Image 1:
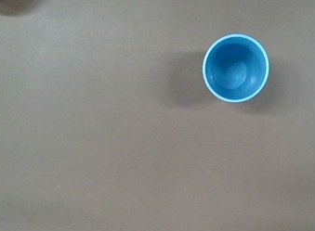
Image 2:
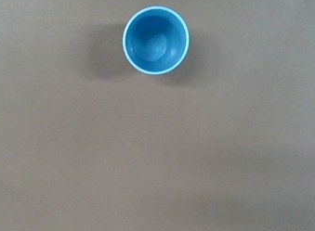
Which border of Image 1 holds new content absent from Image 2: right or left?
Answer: left
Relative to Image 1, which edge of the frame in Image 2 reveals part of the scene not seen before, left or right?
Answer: right
